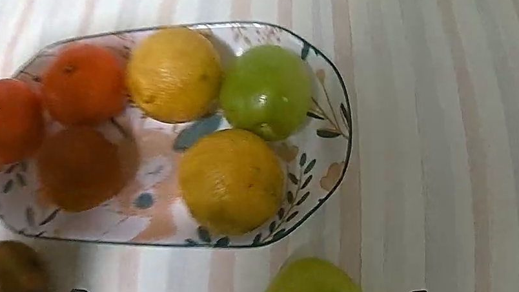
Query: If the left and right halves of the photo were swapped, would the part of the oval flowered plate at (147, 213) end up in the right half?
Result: Yes
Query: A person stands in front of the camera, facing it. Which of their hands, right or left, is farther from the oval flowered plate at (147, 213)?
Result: Left
